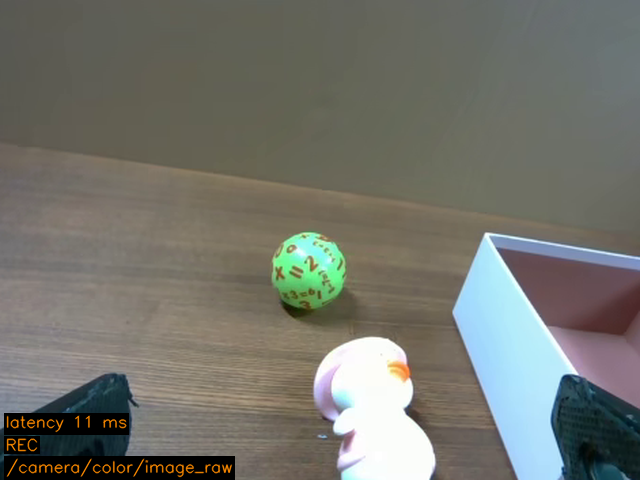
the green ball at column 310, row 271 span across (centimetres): 6.0
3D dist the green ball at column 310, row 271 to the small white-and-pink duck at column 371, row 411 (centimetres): 13.0
